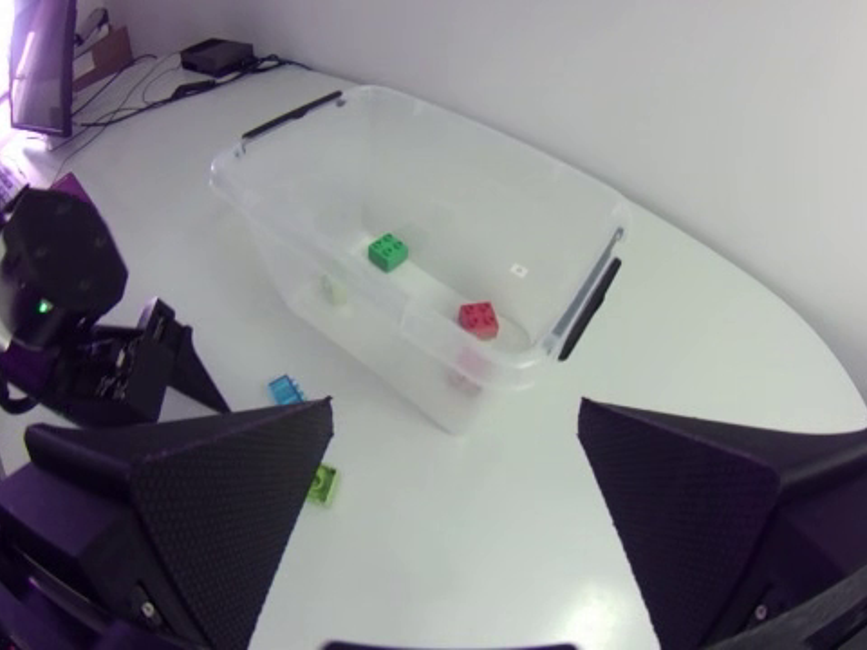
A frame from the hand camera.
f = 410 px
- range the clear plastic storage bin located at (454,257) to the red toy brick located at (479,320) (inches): 3
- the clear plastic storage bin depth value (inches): 16
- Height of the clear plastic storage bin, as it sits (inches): 7
